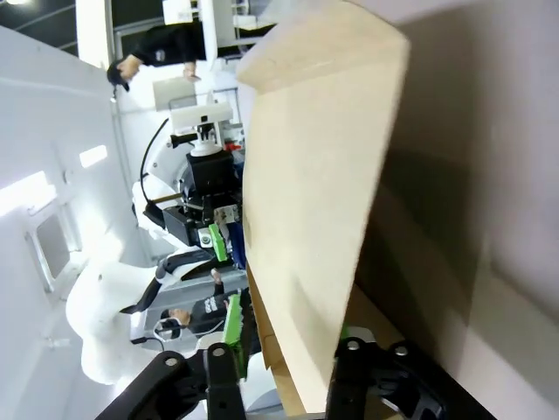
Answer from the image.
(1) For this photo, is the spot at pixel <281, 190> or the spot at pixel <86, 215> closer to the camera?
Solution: The spot at pixel <281, 190>.
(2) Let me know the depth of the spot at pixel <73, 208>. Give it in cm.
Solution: 297.2 cm.
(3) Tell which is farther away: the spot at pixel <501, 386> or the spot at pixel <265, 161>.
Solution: The spot at pixel <265, 161>.
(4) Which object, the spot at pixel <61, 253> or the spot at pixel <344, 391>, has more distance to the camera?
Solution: The spot at pixel <61, 253>.
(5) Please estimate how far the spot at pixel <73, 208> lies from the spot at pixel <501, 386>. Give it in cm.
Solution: 371.0 cm.
